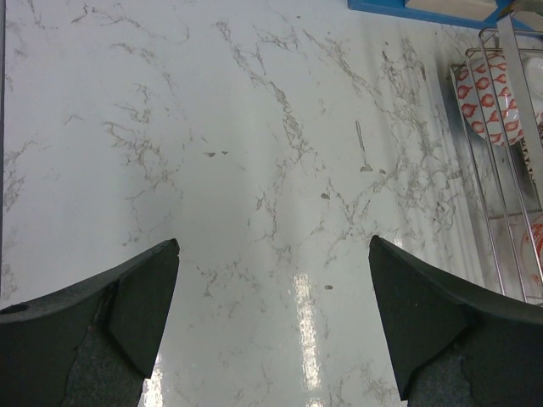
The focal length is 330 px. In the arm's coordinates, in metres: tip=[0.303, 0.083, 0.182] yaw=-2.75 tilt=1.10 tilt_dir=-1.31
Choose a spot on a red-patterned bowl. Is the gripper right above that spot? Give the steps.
Red-patterned bowl: at (468, 93)
Where the gripper would land: (229, 261)
Error right in the image ~ 0.268 m
Error up in the image ~ 0.192 m
Image right, in the arm's axes = (cos(yaw), sin(yaw)) = (cos(-2.75), sin(-2.75)) = (-0.924, -0.382)
Image up, in the arm's axes = (-sin(yaw), cos(yaw)) = (0.382, -0.924)
Move = error right * image right + error up * image up = 0.268 * (-0.924, -0.382) + 0.192 * (0.382, -0.924) = (-0.174, -0.280) m
Target = tip + move = (0.303, 0.083) + (-0.174, -0.280) = (0.129, -0.197) m
Length of the move = sqrt((-0.174)**2 + (-0.280)**2) = 0.330 m
Lined up (within 0.02 m)? 0.330 >= 0.02, so no
